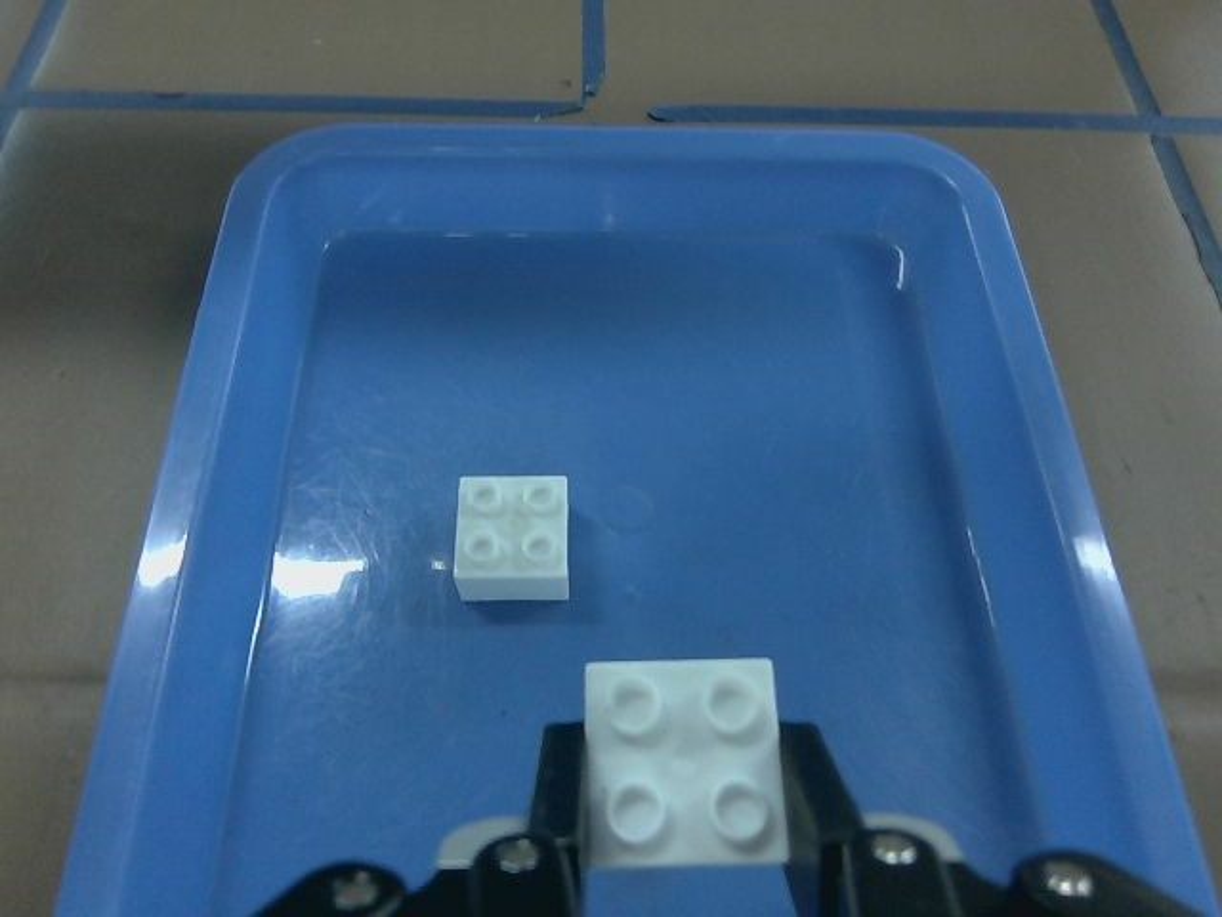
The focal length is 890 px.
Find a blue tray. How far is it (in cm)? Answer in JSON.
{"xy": [766, 342], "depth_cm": 31.5}
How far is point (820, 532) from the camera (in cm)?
28.0
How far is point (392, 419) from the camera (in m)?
0.296
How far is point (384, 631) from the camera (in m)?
0.260
